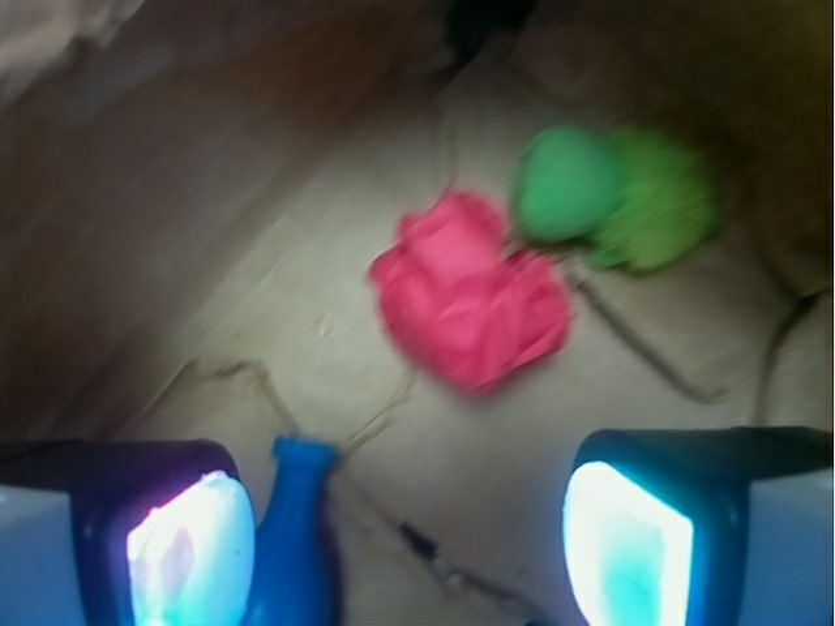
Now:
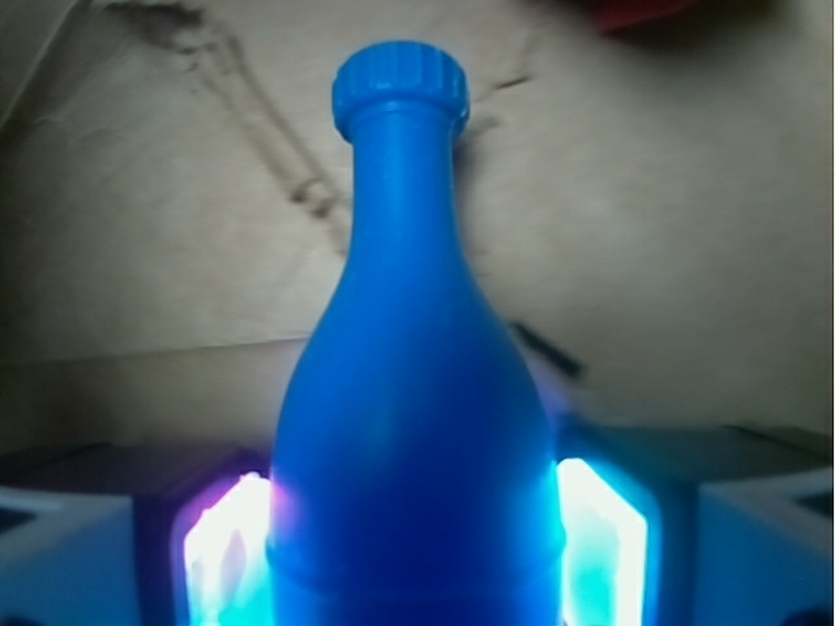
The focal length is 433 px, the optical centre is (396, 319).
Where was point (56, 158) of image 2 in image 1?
[161, 426]
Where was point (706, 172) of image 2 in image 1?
[489, 449]
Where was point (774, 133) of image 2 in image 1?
[525, 427]
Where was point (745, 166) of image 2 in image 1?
[508, 445]
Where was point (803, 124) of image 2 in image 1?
[542, 421]
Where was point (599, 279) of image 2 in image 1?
[437, 501]
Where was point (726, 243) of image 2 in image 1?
[497, 483]
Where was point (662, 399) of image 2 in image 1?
[466, 559]
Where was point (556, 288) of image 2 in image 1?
[416, 505]
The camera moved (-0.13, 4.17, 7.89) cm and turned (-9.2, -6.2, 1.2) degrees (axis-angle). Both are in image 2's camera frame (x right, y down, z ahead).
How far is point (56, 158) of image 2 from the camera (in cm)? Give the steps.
Match in image 1: (161, 426)
Lens distortion: too large to triangulate
Depth by eye ≈ 7.0 cm
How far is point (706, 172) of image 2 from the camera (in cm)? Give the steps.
Match in image 1: (489, 449)
Lens distortion: too large to triangulate
Depth by eye ≈ 6.3 cm
